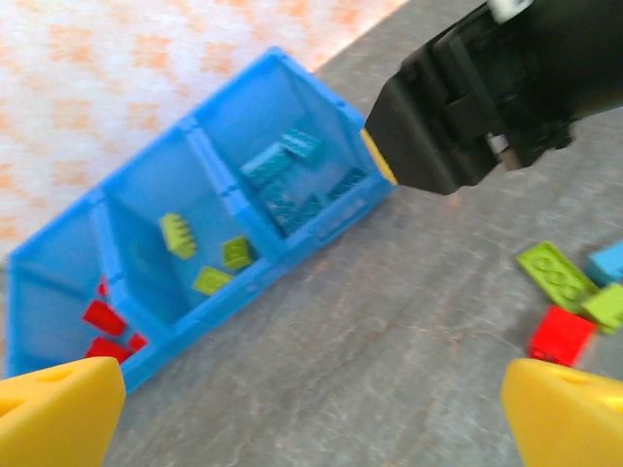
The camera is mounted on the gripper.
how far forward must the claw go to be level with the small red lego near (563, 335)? Approx. 0.163 metres.
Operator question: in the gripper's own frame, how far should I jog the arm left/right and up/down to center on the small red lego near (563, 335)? 0.194 metres right / 0.125 metres down.
